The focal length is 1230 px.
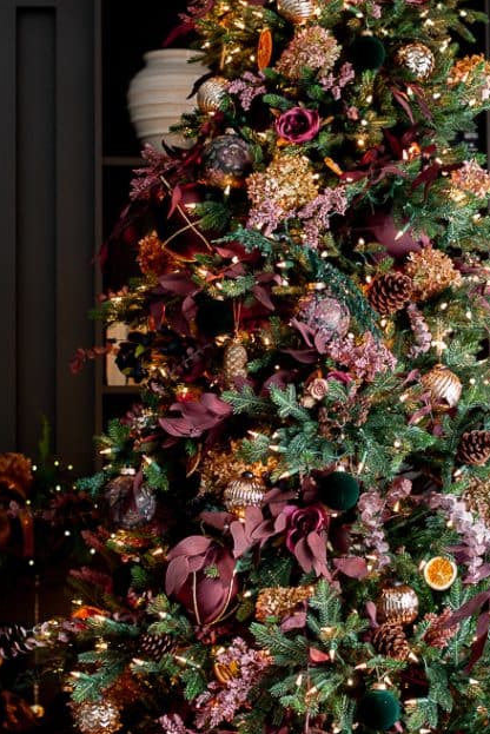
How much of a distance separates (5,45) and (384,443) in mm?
1867

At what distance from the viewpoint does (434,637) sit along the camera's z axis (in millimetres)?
1975

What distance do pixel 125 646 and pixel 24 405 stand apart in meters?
1.24

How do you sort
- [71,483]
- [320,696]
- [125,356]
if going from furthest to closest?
[71,483]
[125,356]
[320,696]

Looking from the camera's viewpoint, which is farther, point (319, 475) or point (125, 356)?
point (125, 356)

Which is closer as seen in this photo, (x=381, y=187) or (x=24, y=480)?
(x=381, y=187)

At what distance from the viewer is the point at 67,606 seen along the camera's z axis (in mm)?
3170

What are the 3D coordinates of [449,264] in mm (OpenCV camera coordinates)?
(347, -174, 2086)

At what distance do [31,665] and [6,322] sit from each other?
35.1 inches

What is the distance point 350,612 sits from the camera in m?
1.98

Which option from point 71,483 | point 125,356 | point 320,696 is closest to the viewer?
point 320,696

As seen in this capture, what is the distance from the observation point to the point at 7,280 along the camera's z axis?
3.27 m

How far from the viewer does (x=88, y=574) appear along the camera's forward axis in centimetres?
228

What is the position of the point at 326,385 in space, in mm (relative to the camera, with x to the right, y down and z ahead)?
(129, 30, 1940)

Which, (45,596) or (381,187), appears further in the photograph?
(45,596)

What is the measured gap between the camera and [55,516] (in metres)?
2.72

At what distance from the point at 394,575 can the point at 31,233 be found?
1.68 metres

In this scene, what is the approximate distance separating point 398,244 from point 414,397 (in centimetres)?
27

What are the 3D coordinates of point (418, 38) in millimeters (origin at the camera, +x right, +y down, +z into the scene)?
(306, -579, 2176)

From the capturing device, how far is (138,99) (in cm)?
320

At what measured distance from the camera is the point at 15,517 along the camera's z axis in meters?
2.81

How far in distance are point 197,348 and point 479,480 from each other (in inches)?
21.3

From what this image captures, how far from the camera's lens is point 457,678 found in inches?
77.3
